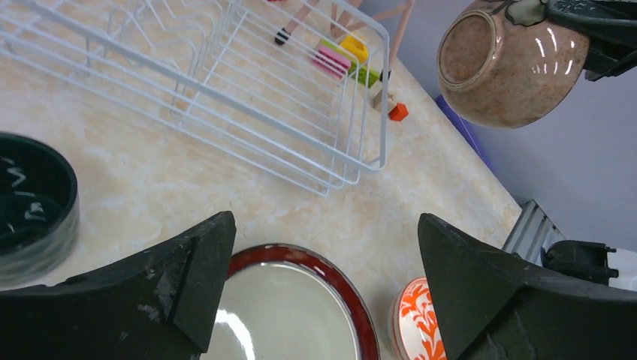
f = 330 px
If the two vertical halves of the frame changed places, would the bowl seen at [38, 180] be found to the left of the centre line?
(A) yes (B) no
B
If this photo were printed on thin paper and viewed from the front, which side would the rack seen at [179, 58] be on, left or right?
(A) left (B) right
A
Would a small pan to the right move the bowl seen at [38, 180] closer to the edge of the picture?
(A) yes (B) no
A
